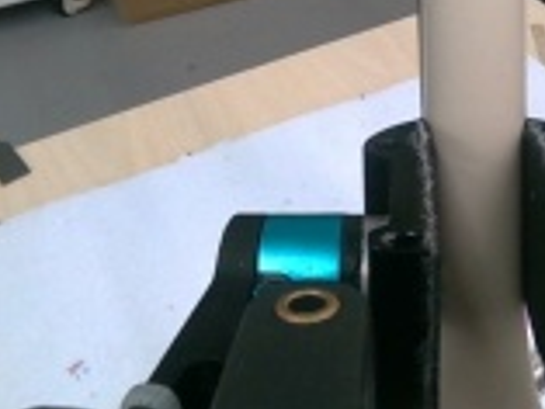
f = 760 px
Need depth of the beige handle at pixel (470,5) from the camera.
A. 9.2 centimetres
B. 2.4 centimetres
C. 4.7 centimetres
A.
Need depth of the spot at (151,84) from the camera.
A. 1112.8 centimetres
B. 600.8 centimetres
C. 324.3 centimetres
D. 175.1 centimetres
D.
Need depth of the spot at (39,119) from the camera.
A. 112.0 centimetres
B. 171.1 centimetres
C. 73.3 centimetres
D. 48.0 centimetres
B.
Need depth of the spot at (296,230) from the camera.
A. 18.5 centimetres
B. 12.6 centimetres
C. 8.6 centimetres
C.
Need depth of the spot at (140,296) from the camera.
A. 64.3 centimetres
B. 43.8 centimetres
B.
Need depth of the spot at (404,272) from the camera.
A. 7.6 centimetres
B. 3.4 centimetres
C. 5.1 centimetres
A.
